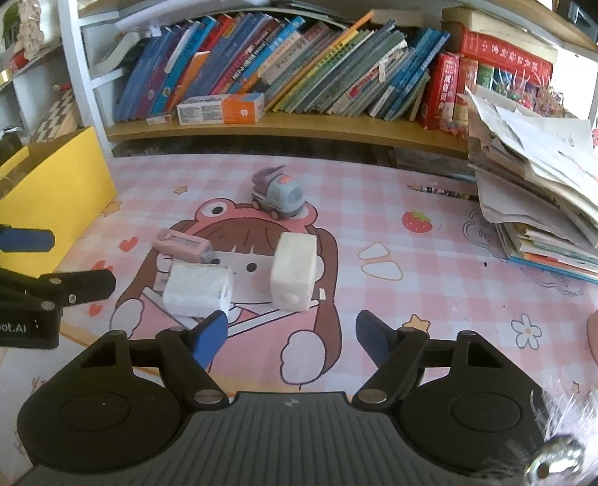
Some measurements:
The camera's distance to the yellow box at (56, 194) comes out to 0.248 meters.
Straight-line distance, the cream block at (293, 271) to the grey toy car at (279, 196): 0.111 meters.
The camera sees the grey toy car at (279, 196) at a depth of 0.287 meters.
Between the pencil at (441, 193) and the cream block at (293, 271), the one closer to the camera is the cream block.
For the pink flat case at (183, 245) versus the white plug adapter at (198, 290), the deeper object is the pink flat case.
